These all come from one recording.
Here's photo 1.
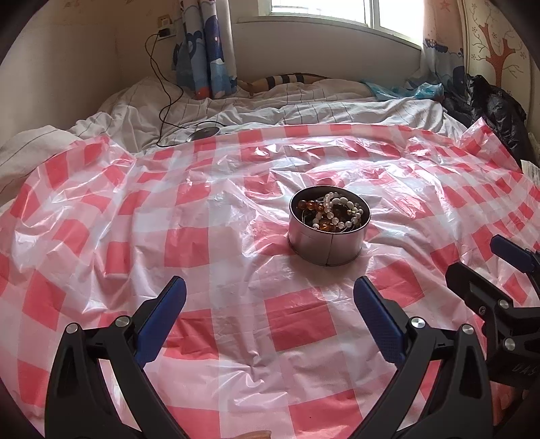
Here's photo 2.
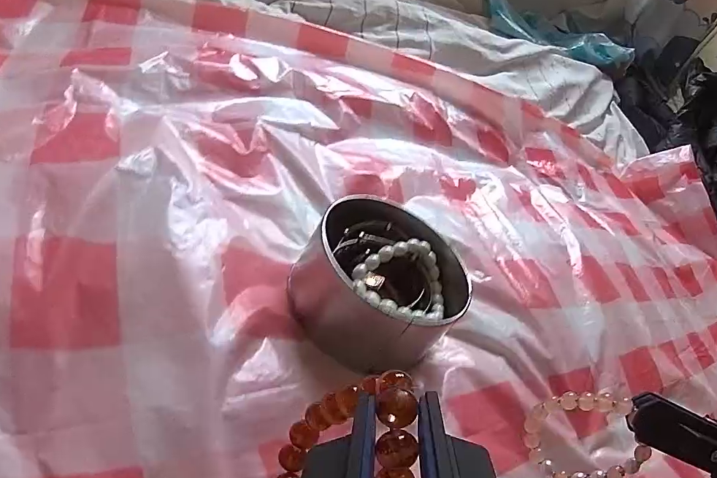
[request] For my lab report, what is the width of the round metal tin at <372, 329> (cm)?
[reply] 8.6 centimetres
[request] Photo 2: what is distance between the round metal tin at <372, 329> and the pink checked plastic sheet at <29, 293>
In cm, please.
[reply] 16.9 centimetres
